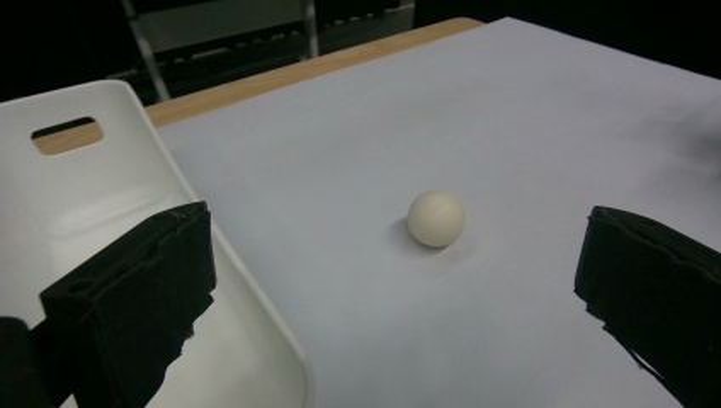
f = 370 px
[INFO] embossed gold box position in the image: no embossed gold box visible
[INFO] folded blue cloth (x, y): can't see any folded blue cloth
